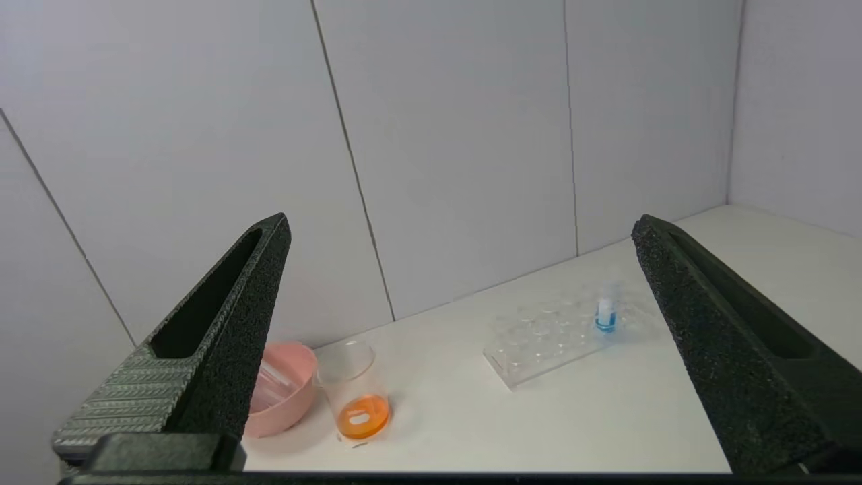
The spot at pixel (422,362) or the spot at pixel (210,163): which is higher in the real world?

the spot at pixel (210,163)

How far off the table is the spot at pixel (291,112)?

roughly 38.0 centimetres

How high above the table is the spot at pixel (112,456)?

roughly 41.9 centimetres

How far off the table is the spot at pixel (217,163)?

roughly 33.8 centimetres

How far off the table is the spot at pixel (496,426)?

roughly 0.0 centimetres

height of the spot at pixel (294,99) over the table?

roughly 39.6 centimetres

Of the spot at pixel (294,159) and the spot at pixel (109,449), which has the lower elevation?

the spot at pixel (294,159)

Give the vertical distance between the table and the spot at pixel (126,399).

roughly 42.0 centimetres

